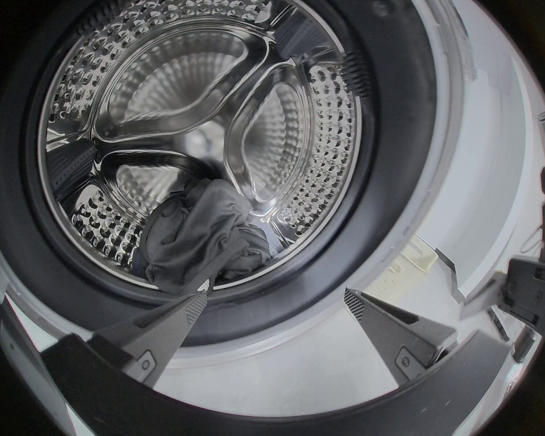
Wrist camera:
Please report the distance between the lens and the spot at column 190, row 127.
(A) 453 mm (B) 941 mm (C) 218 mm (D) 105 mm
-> C
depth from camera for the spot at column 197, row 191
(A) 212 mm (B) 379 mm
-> A
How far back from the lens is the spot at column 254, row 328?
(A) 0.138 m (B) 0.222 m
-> A
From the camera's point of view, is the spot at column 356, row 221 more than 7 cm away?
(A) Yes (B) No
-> A
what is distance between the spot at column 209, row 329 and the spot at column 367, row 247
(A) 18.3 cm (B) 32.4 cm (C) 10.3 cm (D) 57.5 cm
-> A
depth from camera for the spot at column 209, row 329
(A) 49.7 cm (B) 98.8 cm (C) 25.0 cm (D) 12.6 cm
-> D
